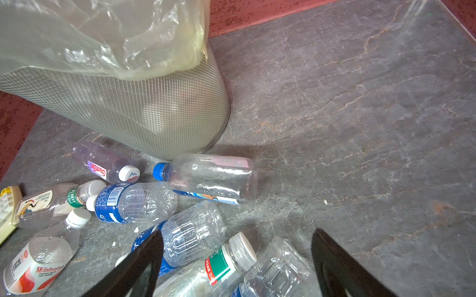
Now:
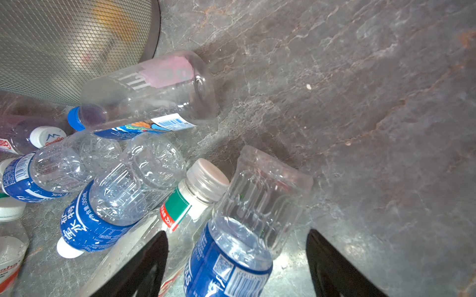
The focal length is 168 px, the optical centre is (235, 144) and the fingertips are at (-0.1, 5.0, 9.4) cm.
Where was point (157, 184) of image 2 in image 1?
[209, 244]
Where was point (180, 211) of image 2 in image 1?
[220, 270]
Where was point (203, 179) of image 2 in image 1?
[242, 251]
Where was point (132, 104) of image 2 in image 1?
[206, 182]
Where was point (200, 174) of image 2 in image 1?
[240, 246]
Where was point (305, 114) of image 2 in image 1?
[320, 222]
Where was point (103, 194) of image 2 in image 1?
[171, 239]
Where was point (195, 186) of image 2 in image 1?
[235, 254]
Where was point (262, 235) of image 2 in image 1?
out of view
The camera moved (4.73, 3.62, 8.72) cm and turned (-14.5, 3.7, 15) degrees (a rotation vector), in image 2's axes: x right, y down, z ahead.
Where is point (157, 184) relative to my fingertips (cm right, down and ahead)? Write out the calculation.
Same point in image 1: (209, 244)
Lens distortion: small
Without the rotation = (209, 244) rotated by (14.5, -3.7, -15) degrees = (220, 198)
Shift in x = 220 - 157 = 63 px
Pixels from centre = 220 - 235 = -15 px
Depth = (focal length * move right - pixels from centre * move ahead) / shift = (168 * 4.73 - (-15) * 8.72) / 63 = (794.64 - (-130.8)) / 63 = 925.44 / 63 = 14.7 cm
Right of the camera: about -6.8 cm
Down from the camera: about 3.3 cm
Offset = (right, down, depth) - fingertips = (-6.8, 3.3, 14.7) - (-0.1, 5.0, 9.4) = (-6.7, -1.7, 5.3) cm
Between the fingers? no
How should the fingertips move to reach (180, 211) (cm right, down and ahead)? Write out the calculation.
Same point in image 1: (220, 270)
Lens distortion: small
Without the rotation = (220, 270) rotated by (14.5, -3.7, -15) degrees = (236, 215)
Shift in x = 236 - 180 = 56 px
Pixels from centre = 236 - 235 = 1 px
Depth = (focal length * move right - pixels from centre * move ahead) / shift = (168 * 4.73 - 1 * 8.72) / 56 = (794.64 - 8.72) / 56 = 785.92 / 56 = 14.0 cm
Right of the camera: about -4.6 cm
Down from the camera: about 5.2 cm
Offset = (right, down, depth) - fingertips = (-4.6, 5.2, 14.0) - (-0.1, 5.0, 9.4) = (-4.5, 0.2, 4.6) cm
Between the fingers? no
